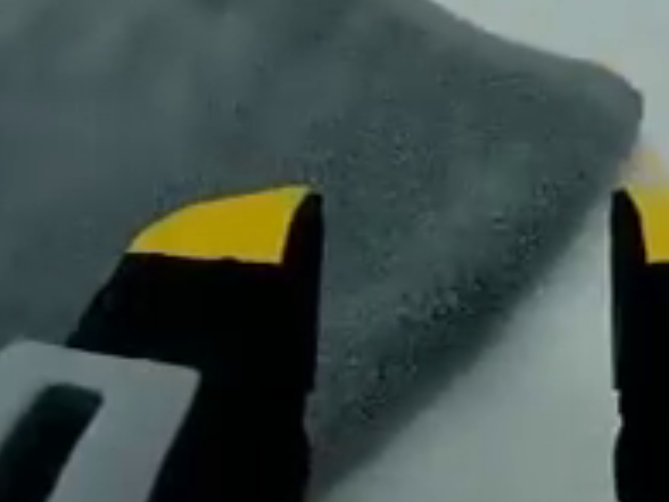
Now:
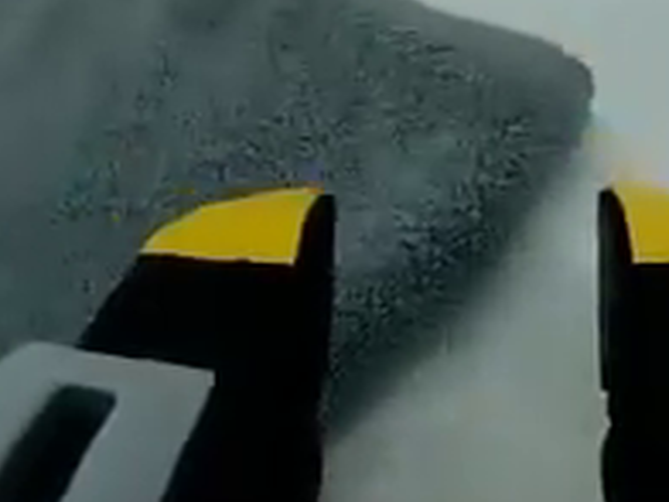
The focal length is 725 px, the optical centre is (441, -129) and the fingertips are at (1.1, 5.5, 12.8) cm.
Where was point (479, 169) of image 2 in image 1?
[544, 184]
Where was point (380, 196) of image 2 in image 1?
[468, 201]
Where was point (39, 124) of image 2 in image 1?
[132, 132]
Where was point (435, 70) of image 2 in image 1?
[512, 92]
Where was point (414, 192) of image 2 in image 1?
[497, 198]
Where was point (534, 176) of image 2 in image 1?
[588, 192]
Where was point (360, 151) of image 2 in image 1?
[448, 160]
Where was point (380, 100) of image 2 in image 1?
[464, 117]
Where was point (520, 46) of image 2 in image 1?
[582, 72]
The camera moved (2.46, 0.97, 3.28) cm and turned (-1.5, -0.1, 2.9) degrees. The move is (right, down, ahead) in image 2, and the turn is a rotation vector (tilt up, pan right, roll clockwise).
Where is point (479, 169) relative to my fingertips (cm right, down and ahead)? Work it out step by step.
Match in image 1: (544, 184)
Lens distortion: too large to triangulate
Depth by eye ~ 15.0 cm
Right of the camera ~ 0.8 cm
Down from the camera ~ 6.5 cm
From the fingertips = (right, down, depth) - fingertips = (0.8, 6.5, 15.0) - (1.1, 5.5, 12.8) = (-0.3, 1.0, 2.2) cm
Is that point where the fingertips would close? no
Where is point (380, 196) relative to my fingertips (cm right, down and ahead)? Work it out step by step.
Match in image 1: (468, 201)
Lens distortion: noticeable, but triangulation still works here
Corrected for the turn = (468, 201) rotated by (1.5, 0.1, -2.9) degrees = (485, 177)
Disparity in x = 485 - 380 = 105 px
Pixels from centre = 485 - 441 = 44 px
Depth = (focal length * move right - pixels from centre * move ahead) / disparity = (725 * 2.46 - 44 * 3.28) / 105 = (1783.5 - 144.32) / 105 = 1639.18 / 105 = 15.6 cm
Right of the camera ~ -1.4 cm
Down from the camera ~ 7.5 cm
From the fingertips = (right, down, depth) - fingertips = (-1.4, 7.5, 15.6) - (1.1, 5.5, 12.8) = (-2.5, 2.0, 2.8) cm
Is that point where the fingertips would close? no
